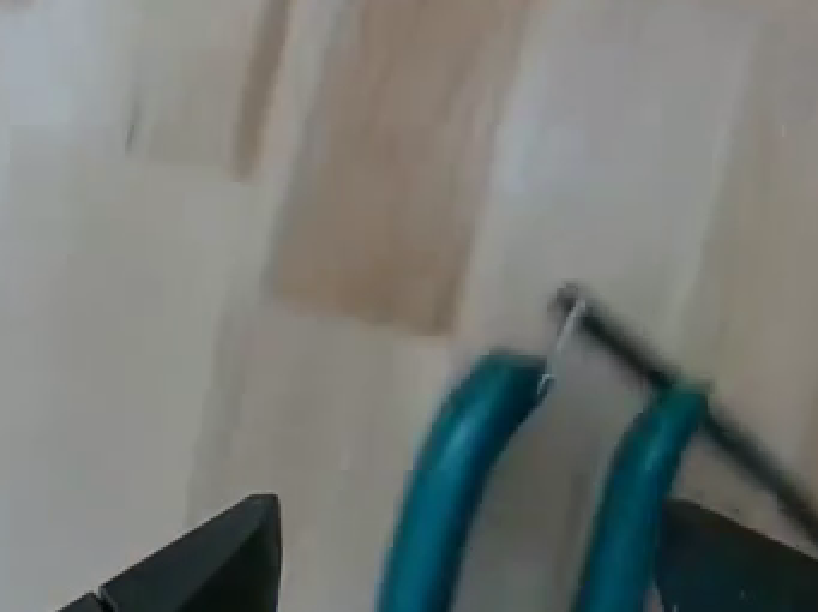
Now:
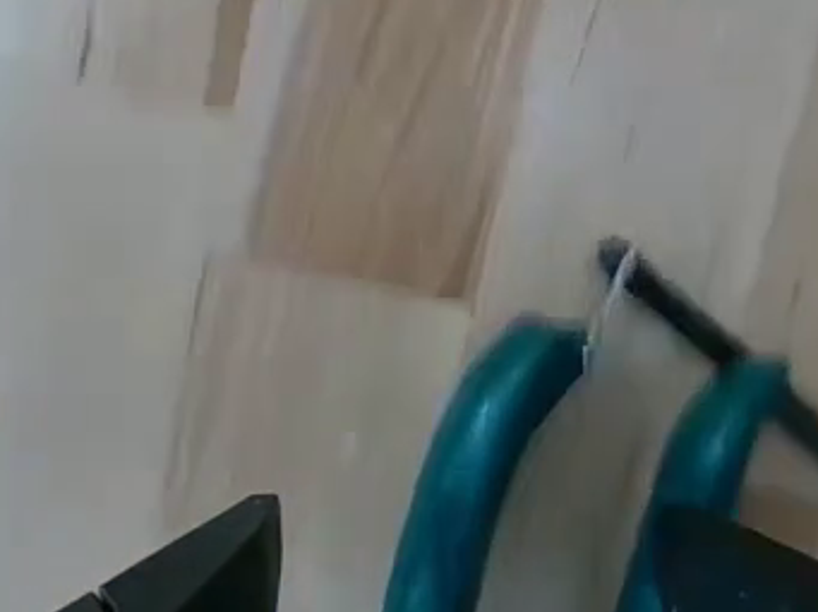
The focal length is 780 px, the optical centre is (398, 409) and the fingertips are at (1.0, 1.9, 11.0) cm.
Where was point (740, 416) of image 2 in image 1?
[673, 432]
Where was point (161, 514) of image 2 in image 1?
[183, 520]
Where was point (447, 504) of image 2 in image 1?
[429, 511]
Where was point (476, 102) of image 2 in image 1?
[456, 168]
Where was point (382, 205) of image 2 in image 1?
[379, 250]
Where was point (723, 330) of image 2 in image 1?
[660, 359]
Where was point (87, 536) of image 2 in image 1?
[124, 534]
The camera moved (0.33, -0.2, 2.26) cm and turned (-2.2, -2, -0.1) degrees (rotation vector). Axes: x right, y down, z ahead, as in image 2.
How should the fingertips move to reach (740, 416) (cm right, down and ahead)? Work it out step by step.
In image 1: (673, 432)
Lens distortion: small
Corrected for the turn = (673, 432) rotated by (2.2, 2, 0.1) degrees = (704, 403)
Disparity in x = 704 − 740 = -36 px
Pixels from centre = 704 − 398 = 306 px
Depth = (focal length × move right − pixels from centre × move ahead) ÷ disparity = (780 × 0.33 − 306 × 2.26) ÷ (-36) = (257.4 − 691.56) ÷ (-36) = -434.16 ÷ (-36) = 12.1 cm
Right of the camera = (x − centre x) × depth ÷ focal length = (740 − 398) × 12.1 ÷ 780 = 5.3 cm
Down from the camera = (y − centre y) × depth ÷ focal length = (416 − 409) × 12.1 ÷ 780 = 0.1 cm
From the fingertips = (right, down, depth) − fingertips = (5.3, 0.1, 12.1) − (1.0, 1.9, 11.0) = (4.3, -1.8, 1.1) cm
Would closing now pinch that exact spot? no
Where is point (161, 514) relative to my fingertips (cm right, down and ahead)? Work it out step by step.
In image 1: (183, 520)
Lens distortion: small
Corrected for the turn = (183, 520) rotated by (2.2, 2, 0.1) degrees = (213, 488)
Disparity in x = 213 − 161 = 52 px
Pixels from centre = 213 − 398 = -185 px
Depth = (focal length × move right − pixels from centre × move ahead) ÷ disparity = (780 × 0.33 − (-185) × 2.26) ÷ 52 = (257.4 − (-418.1)) ÷ 52 = 675.5 ÷ 52 = 13.0 cm
Right of the camera = (x − centre x) × depth ÷ focal length = (161 − 398) × 13.0 ÷ 780 = -4.0 cm
Down from the camera = (y − centre y) × depth ÷ focal length = (514 − 409) × 13.0 ÷ 780 = 1.8 cm
From the fingertips = (right, down, depth) − fingertips = (-4.0, 1.8, 13.0) − (1.0, 1.9, 11.0) = (-5.0, -0.1, 2.0) cm
Would closing now pinch that exact spot? no
